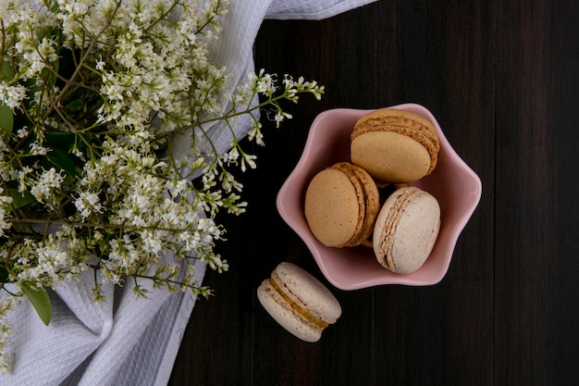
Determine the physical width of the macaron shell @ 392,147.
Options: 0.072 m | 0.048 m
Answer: 0.048 m
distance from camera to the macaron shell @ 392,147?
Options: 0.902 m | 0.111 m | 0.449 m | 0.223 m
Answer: 0.449 m
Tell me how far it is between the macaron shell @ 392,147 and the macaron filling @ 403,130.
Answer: 0.012 m
